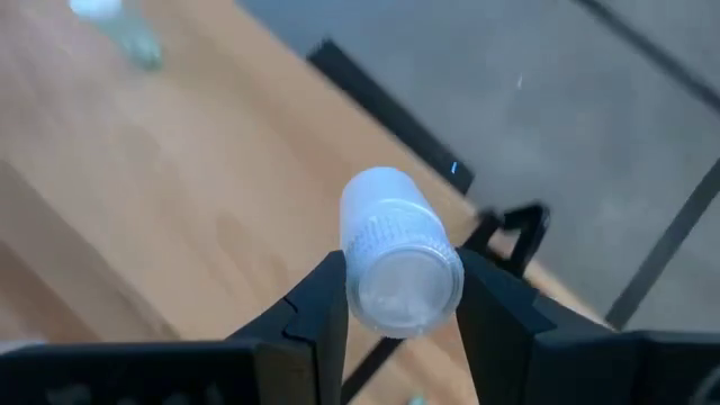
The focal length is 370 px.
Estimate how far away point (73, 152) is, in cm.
25.2
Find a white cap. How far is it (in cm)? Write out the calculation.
Location: (406, 275)
Opposite edges: (345, 258), (451, 245)
Apparent size = √((451 − 345)² + (258 − 245)²) = 107 px
Actual size ≈ 2.8 cm
Distance = focal length × actual size / apparent size = 370 × 2.8 / 107 = 9.7 cm
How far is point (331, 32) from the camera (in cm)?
131.9
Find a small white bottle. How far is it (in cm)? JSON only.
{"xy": [116, 17], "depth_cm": 26.0}
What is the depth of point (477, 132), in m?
1.291
